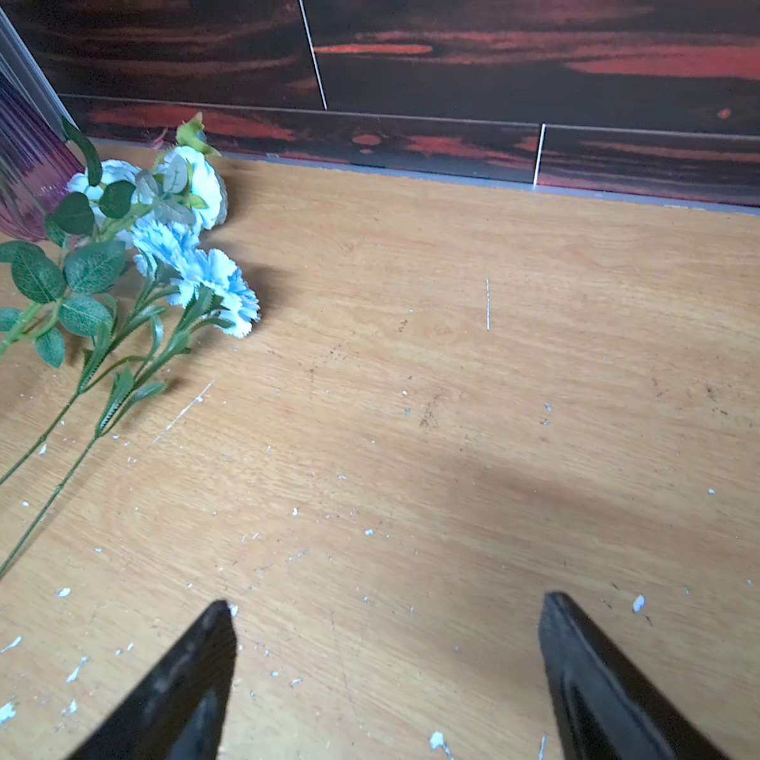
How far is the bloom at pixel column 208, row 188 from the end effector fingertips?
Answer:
0.412 metres
